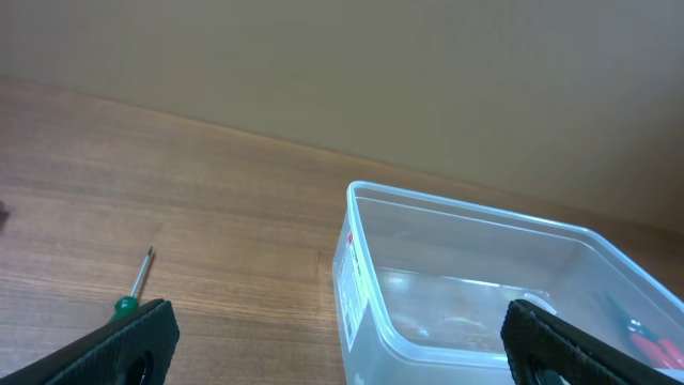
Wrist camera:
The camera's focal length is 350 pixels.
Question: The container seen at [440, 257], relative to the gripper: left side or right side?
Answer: Right

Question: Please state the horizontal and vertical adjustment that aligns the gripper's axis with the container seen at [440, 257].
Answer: Right: 11.0cm and down: 16.4cm

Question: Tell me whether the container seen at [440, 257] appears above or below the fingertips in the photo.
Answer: Above

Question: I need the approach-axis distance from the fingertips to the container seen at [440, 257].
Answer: 24.9cm

